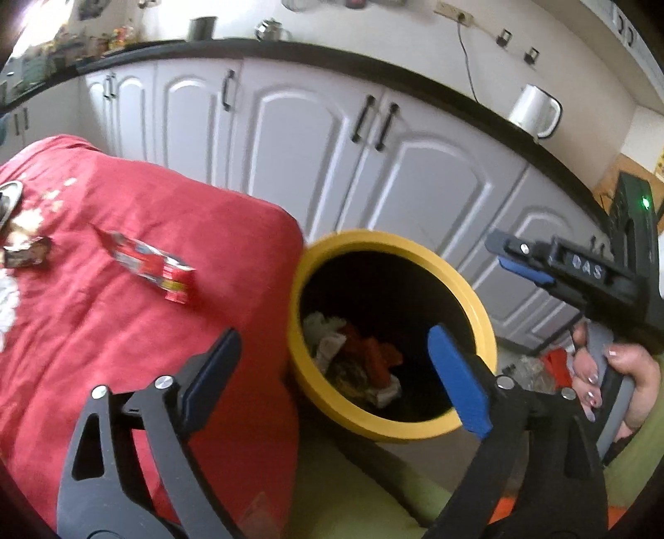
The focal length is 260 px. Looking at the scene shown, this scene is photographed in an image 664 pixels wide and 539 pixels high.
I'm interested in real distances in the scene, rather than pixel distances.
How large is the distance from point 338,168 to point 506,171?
44.8 cm

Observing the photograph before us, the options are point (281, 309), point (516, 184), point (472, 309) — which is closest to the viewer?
point (281, 309)

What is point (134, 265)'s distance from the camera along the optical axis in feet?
0.437

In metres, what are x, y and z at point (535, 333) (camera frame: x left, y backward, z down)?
(-0.847, -0.787, 0.290)

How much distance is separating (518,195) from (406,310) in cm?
46.5

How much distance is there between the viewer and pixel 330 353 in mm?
404

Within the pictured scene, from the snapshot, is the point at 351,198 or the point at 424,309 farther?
the point at 351,198

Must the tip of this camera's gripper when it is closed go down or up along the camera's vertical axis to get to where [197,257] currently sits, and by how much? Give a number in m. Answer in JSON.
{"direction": "up", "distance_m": 0.040}

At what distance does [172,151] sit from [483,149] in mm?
1017

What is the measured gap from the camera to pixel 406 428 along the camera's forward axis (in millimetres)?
181

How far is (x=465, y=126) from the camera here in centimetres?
47.5

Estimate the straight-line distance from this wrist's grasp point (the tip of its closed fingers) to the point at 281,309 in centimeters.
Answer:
8.2

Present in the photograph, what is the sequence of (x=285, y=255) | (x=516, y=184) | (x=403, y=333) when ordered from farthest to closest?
(x=516, y=184)
(x=403, y=333)
(x=285, y=255)

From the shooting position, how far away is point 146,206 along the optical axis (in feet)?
0.618

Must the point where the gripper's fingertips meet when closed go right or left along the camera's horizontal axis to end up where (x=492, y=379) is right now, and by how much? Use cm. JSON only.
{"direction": "right", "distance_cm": 5.7}

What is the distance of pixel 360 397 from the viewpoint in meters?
0.386

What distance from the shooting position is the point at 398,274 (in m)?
0.381

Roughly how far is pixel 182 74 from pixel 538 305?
57.83 inches

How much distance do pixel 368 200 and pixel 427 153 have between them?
211 millimetres

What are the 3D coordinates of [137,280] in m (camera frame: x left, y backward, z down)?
(0.138, -0.143, 0.012)

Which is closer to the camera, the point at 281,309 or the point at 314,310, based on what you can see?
the point at 281,309

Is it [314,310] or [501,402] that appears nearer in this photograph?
[501,402]

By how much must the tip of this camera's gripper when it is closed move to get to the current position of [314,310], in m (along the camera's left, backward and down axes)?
(0.025, -0.240, 0.033)

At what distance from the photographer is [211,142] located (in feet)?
2.297

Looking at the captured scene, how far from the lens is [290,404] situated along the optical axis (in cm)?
18.9

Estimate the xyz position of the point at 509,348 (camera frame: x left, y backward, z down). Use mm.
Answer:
(-789, -891, 376)

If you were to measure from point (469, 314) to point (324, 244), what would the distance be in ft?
0.738
